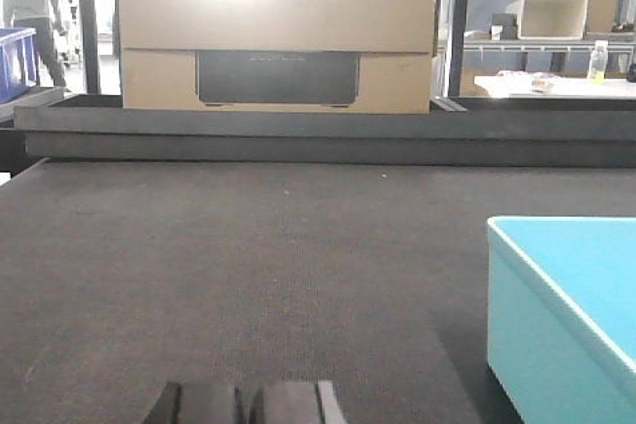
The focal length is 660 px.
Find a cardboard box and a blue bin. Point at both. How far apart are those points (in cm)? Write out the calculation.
Cardboard box: pixel (366, 8), depth: about 94.6 cm
Blue bin: pixel (584, 286), depth: about 44.4 cm
Offset in the image plane: about 36.2 cm
Depth offset = 94.6 - 44.4 = 50.2 cm
Total distance = sqrt(offset in the image plane^2 + depth offset^2) = sqrt(36.2^2 + 50.2^2) = 61.9 cm
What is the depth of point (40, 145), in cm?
97.9
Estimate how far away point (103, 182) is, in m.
0.887
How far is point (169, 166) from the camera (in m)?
0.954
